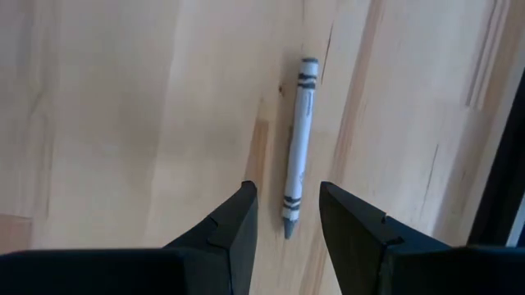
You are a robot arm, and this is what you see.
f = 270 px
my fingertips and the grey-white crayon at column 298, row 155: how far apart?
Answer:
Something like 2.7 cm.
